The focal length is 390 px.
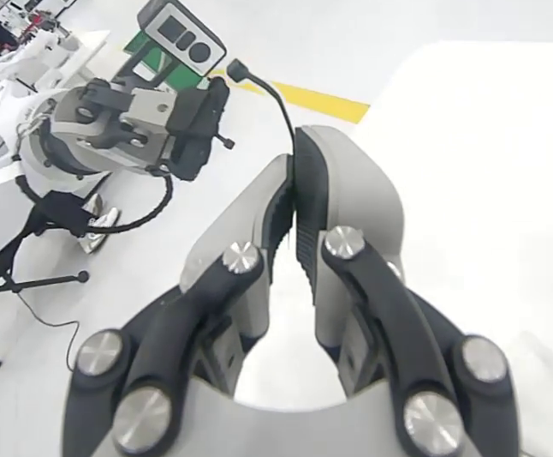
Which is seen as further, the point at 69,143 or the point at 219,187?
the point at 219,187

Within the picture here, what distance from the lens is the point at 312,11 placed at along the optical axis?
2154mm

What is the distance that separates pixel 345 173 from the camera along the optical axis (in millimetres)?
102

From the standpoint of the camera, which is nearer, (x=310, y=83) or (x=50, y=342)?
(x=310, y=83)

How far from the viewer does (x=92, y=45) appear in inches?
92.48

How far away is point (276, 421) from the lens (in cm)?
6.6

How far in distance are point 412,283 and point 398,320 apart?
0.319 meters

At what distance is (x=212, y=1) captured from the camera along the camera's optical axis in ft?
11.130

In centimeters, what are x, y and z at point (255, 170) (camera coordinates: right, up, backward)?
(-9.5, 29.3, -178.9)

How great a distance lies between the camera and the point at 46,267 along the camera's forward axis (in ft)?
8.581

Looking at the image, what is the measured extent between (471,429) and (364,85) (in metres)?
1.690

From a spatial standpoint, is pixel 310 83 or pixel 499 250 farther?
pixel 310 83

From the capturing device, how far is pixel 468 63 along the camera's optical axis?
443 millimetres

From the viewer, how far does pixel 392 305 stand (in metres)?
0.078

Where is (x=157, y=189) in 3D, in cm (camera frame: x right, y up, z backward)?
(-69.8, 25.3, -227.2)

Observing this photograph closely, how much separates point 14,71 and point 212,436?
2763 millimetres

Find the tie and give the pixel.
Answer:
(267, 92)

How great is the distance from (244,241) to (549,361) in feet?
0.965
